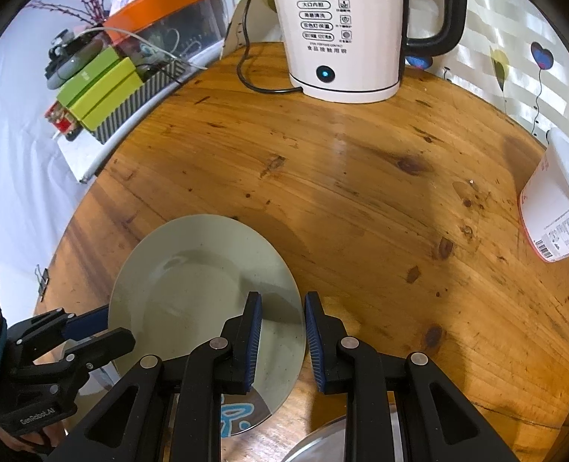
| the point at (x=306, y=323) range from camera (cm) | 11.1 |
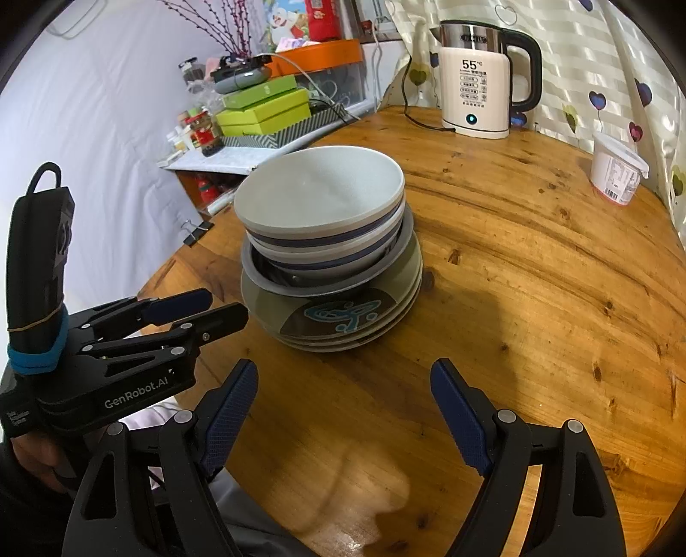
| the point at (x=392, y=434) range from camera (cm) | 14.9 |
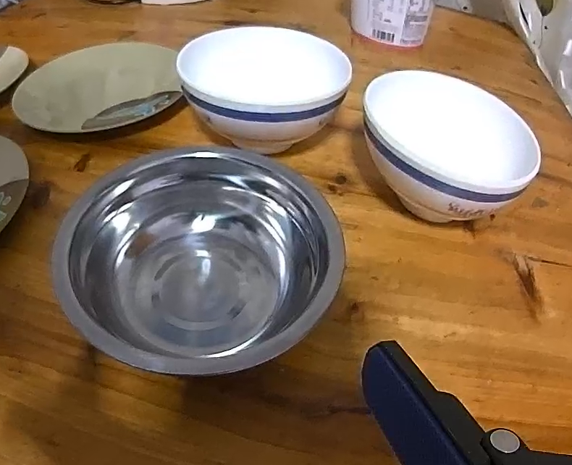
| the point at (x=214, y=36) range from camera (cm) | 29.1 |
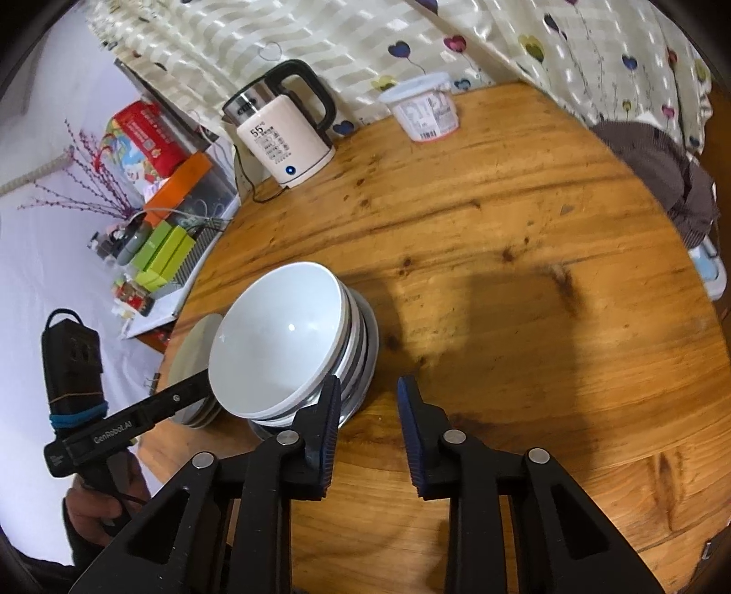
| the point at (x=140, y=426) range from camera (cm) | 12.2 |
